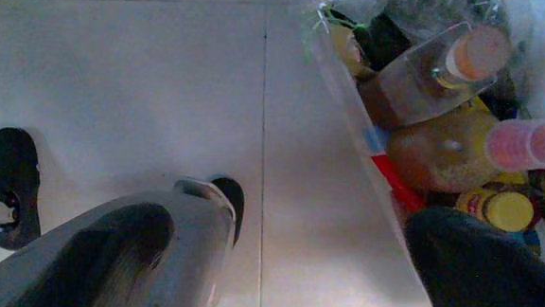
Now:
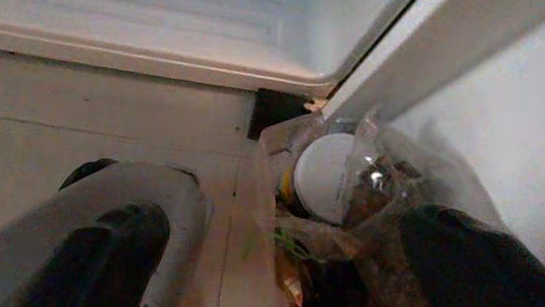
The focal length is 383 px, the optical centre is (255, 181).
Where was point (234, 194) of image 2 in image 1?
[265, 37]
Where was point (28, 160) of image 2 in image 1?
[97, 31]
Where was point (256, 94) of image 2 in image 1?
out of view
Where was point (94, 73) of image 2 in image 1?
out of view
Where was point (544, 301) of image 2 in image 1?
on the gripper
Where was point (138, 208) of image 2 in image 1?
on the gripper
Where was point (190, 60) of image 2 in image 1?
out of view
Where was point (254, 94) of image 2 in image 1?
out of view
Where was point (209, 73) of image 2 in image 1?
out of view
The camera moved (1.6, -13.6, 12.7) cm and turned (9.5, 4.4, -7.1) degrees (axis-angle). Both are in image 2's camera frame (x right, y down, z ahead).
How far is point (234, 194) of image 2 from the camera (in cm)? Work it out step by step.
Match in image 1: (265, 37)
Lens distortion: small
With the camera's turn undone = (265, 37) rotated by (-9.5, -4.4, 7.1) degrees = (249, 106)
Disparity in y = 106 - 194 = -88 px
Pixels from centre = 106 - 181 = -75 px
Depth = (focal length * move down - pixels from centre * move ahead) / disparity = (383 * (-13.6) - (-75) * 12.7) / (-88) = (-5208.8 - (-952.5)) / (-88) = -4256.3 / (-88) = 48.4 cm
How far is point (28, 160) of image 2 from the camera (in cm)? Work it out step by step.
Match in image 1: (97, 31)
Lens distortion: small
With the camera's turn undone = (97, 31) rotated by (-9.5, -4.4, 7.1) degrees = (87, 77)
Disparity in y = 77 - 160 = -83 px
Pixels from centre = 77 - 181 = -104 px
Depth = (focal length * move down - pixels from centre * move ahead) / disparity = (383 * (-13.6) - (-104) * 12.7) / (-83) = (-5208.8 - (-1320.8)) / (-83) = -3888 / (-83) = 46.8 cm
